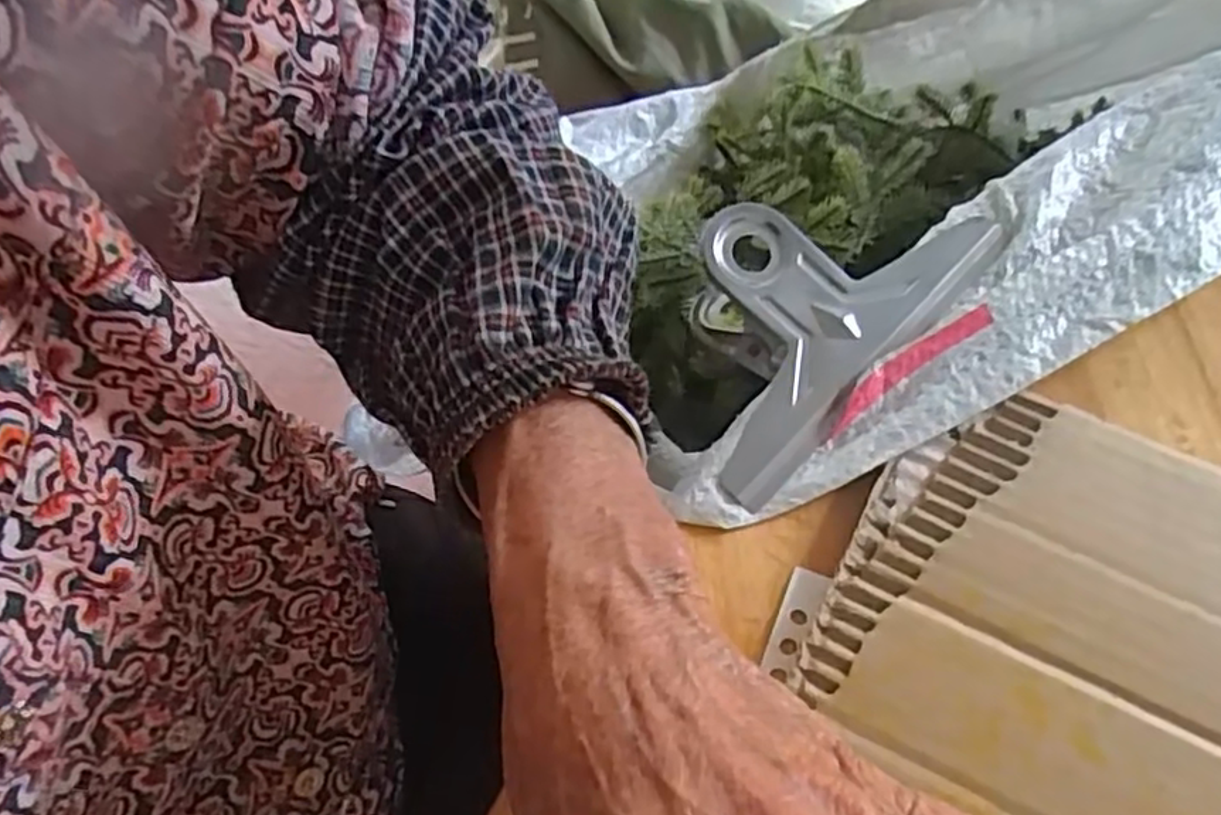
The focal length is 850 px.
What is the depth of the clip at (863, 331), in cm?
27.2
